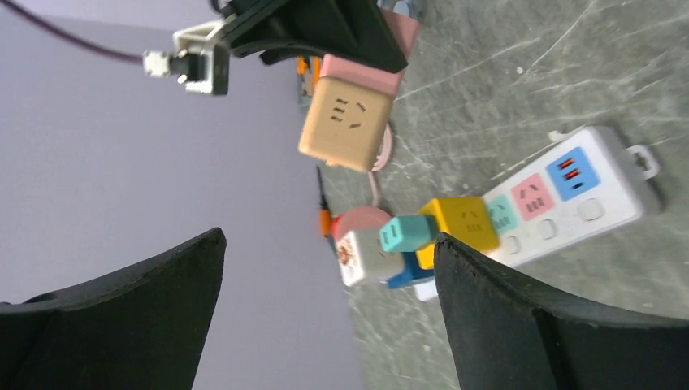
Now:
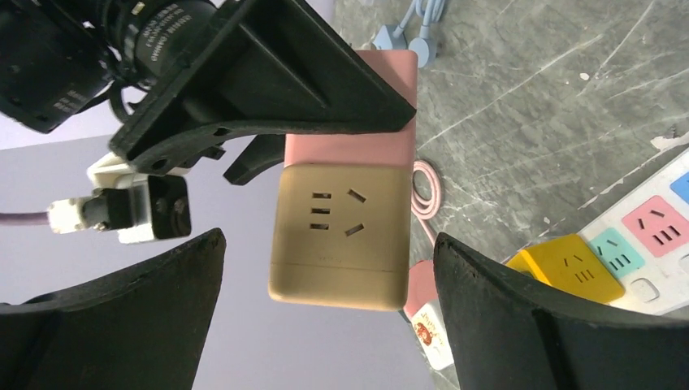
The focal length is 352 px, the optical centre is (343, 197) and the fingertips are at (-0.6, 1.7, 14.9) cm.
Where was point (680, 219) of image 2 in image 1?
[546, 193]
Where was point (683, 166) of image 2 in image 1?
[557, 153]
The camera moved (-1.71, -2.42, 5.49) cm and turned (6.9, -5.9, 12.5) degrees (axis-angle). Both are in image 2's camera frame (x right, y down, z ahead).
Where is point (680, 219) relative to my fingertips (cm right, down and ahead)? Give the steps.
Same point in image 1: (546, 193)
Lens distortion: small
Corrected for the turn = (546, 193) rotated by (-6.9, 5.9, -12.5) degrees = (595, 185)
Disparity in x = 595 - 680 = -85 px
Pixels from centre = 595 - 343 = 252 px
Depth = (focal length * move right - pixels from centre * move ahead) / disparity = (352 * (-1.71) - 252 * 5.49) / (-85) = (-601.92 - 1383.48) / (-85) = -1985.4 / (-85) = 23.4 cm
Right of the camera ≈ 22.7 cm
Down from the camera ≈ 1.5 cm
From the fingertips = (right, down, depth) - fingertips = (22.7, 1.5, 23.4) - (-0.6, 1.7, 14.9) = (23.3, -0.2, 8.5) cm
If I closed now, would that point be between the fingertips? no
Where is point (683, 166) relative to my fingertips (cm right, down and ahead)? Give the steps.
Same point in image 1: (557, 153)
Lens distortion: small
Corrected for the turn = (557, 153) rotated by (-6.9, 5.9, -12.5) degrees = (595, 142)
Disparity in x = 595 - 683 = -88 px
Pixels from centre = 595 - 343 = 252 px
Depth = (focal length * move right - pixels from centre * move ahead) / disparity = (352 * (-1.71) - 252 * 5.49) / (-88) = (-601.92 - 1383.48) / (-88) = -1985.4 / (-88) = 22.6 cm
Right of the camera ≈ 22.1 cm
Down from the camera ≈ -2.0 cm
From the fingertips = (right, down, depth) - fingertips = (22.1, -2.0, 22.6) - (-0.6, 1.7, 14.9) = (22.7, -3.7, 7.7) cm
If I closed now, would that point be between the fingertips? no
